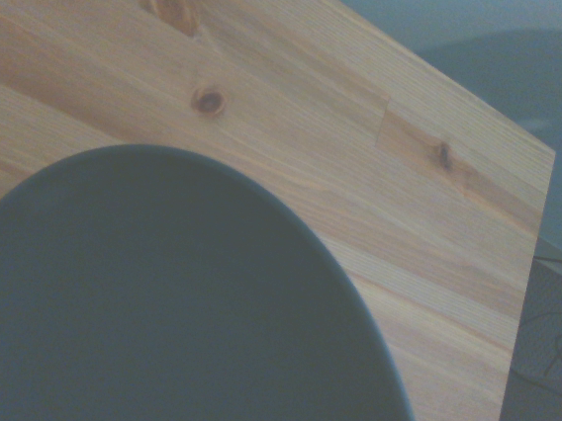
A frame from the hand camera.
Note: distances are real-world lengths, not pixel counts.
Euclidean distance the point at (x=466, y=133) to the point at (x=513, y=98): 0.531 m.
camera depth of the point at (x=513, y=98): 0.953 m.
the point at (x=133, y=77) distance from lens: 0.356 m.
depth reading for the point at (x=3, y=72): 0.323 m.
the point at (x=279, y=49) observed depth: 0.407 m.
